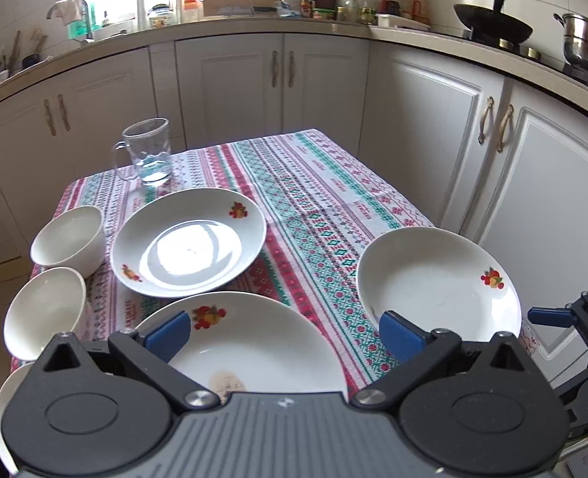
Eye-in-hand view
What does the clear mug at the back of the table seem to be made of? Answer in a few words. Clear glass
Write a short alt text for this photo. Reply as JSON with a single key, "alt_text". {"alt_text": "A robot gripper with blue finger pads in front of a kitchen table set with white dishes and a clear mug on a patterned cloth."}
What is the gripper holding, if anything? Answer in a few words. Nothing
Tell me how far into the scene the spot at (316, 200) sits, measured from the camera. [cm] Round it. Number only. 42
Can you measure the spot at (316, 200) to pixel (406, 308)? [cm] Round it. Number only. 21
